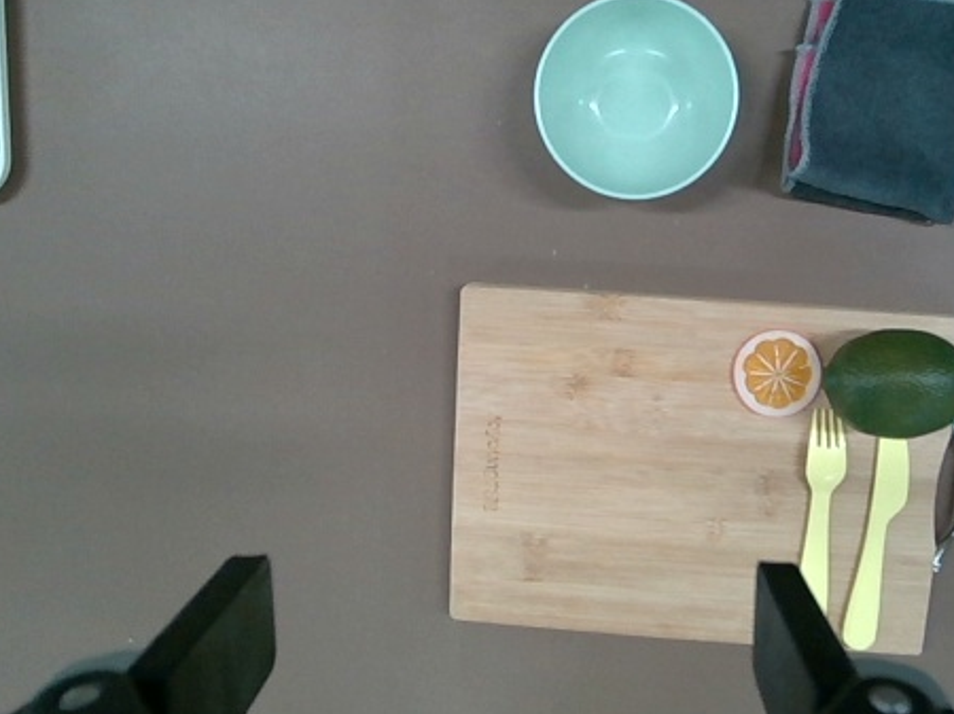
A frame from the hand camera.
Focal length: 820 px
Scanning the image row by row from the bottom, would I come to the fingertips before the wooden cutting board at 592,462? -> Yes
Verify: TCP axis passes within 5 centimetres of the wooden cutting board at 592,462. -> No
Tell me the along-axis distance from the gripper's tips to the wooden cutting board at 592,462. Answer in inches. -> 14.9 inches
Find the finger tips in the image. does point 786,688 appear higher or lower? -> Lower
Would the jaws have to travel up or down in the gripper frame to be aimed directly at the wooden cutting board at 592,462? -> Down
